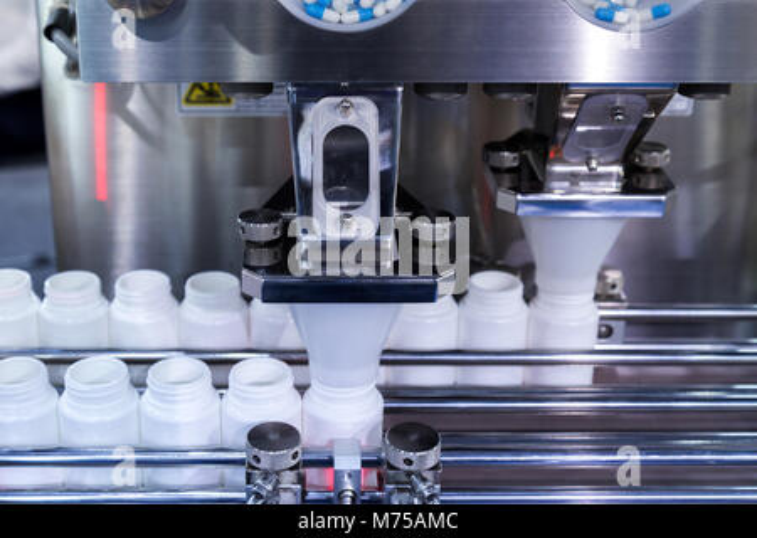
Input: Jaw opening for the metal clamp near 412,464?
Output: 1.2 inches.
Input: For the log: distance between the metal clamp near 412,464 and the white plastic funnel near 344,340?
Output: 3.9 inches.
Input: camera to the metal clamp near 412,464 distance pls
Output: 34.7 inches.
